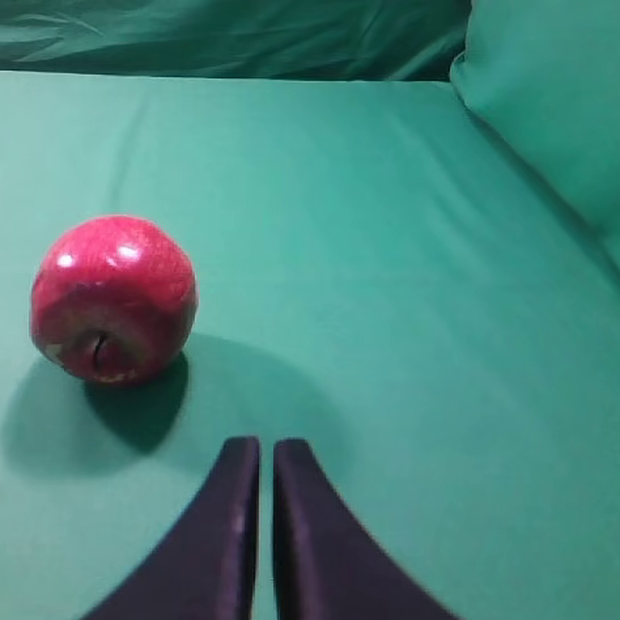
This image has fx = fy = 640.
**Ignore everything else; how wide is the apple at (115,298)? I need it in millimeters. Roughly is fine.**
~72 mm

**Camera-to-apple at (115,298) range? I need it in millimeters. Roughly is fine.**
~274 mm

